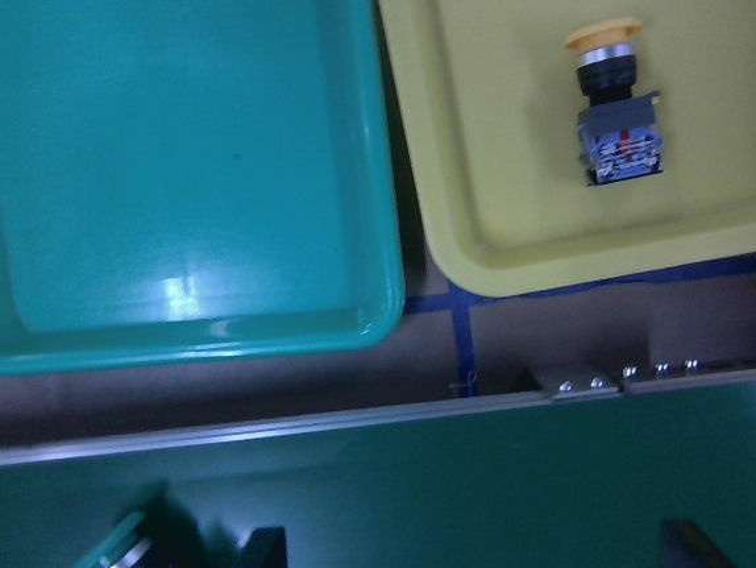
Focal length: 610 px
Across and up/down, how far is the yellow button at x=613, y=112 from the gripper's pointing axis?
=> Right by 80 mm; up by 141 mm
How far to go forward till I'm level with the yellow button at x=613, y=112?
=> Approximately 155 mm
